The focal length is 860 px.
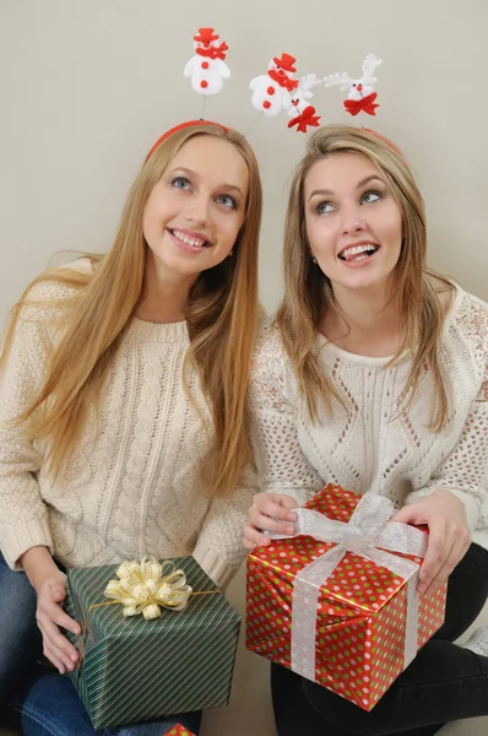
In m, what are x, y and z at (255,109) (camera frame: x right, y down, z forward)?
(0.03, -0.60, 2.00)

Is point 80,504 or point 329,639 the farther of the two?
point 80,504

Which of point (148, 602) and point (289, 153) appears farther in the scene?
point (289, 153)

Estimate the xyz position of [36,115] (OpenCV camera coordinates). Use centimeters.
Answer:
(-48, -59, 201)

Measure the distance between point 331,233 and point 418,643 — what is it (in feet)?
2.44

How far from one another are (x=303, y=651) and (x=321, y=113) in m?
1.21

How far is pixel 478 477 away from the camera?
5.72 ft

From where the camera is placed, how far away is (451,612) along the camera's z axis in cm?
167

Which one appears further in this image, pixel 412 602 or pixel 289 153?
pixel 289 153

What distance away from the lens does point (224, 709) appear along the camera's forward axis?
1.80m

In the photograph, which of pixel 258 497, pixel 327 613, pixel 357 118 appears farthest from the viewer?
pixel 357 118

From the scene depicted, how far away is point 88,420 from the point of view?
1705mm

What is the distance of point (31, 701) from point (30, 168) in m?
1.18

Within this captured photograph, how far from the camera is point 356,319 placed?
1.73 m

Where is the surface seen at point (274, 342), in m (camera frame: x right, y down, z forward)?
(0.06, -0.05, 1.76)

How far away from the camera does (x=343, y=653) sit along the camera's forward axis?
134 cm

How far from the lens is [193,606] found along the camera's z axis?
1441 mm

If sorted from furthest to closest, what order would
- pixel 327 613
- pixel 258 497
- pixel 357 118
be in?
pixel 357 118 > pixel 258 497 > pixel 327 613

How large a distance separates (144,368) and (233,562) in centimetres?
44

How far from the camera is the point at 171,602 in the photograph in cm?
140

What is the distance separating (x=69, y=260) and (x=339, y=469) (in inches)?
33.4

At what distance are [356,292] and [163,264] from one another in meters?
0.38

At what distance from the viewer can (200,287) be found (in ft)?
5.94
